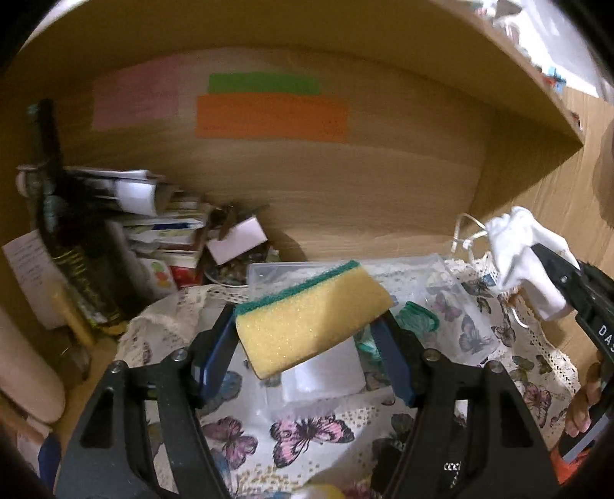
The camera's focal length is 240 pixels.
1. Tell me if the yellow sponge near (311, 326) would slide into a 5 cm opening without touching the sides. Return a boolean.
True
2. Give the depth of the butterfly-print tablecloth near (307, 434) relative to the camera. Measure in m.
Around 0.171 m.
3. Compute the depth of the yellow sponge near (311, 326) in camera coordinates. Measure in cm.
Maybe 9.2 cm.
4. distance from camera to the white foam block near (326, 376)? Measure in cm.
19.8 cm from the camera.
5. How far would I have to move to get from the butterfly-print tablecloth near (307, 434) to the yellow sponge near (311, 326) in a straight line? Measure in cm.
Estimated: 16.3 cm.
